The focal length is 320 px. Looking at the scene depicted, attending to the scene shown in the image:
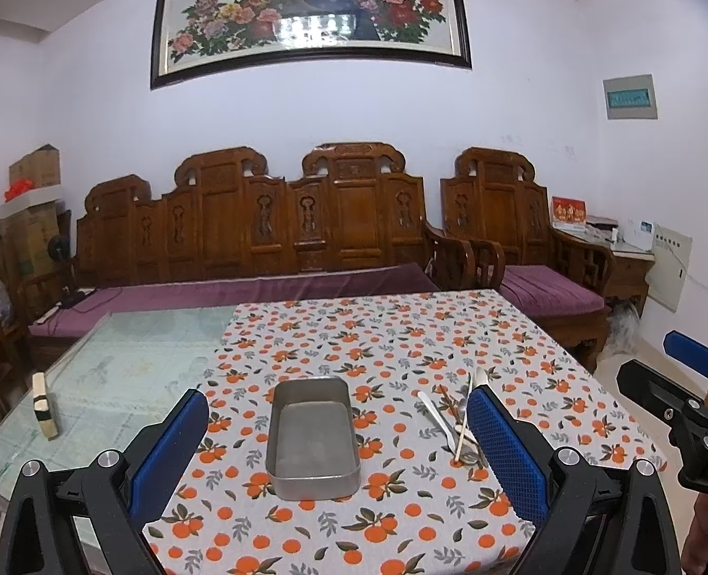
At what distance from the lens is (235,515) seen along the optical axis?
31.6cm

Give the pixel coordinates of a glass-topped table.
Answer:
(130, 362)

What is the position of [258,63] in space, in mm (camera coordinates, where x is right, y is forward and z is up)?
(-485, 1335, 1194)

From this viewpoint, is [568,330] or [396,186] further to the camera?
[396,186]

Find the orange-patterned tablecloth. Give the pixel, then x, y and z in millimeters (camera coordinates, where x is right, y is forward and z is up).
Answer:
(389,528), at (48, 308, -294)

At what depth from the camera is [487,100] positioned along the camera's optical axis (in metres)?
1.486

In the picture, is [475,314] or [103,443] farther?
[475,314]

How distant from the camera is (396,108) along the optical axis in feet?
4.880

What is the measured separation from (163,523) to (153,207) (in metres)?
1.669

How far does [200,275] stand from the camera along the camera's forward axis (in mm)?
1547

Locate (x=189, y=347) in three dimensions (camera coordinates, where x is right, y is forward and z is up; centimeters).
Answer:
(-41.5, 72.1, -15.0)

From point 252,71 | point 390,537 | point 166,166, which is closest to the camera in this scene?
point 390,537

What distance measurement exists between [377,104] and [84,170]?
1.835 metres

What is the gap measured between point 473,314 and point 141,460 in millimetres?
894

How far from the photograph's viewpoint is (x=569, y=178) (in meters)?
1.621

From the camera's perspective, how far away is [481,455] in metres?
0.409

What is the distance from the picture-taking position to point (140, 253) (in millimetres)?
1507

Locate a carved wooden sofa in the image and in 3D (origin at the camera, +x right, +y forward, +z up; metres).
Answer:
(286, 236), at (-0.337, 1.567, 0.256)

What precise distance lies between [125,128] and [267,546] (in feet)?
6.796

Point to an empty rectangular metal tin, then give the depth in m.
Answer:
(312, 441), 0.451 m

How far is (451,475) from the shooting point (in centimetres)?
38.1

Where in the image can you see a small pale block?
(44, 404)
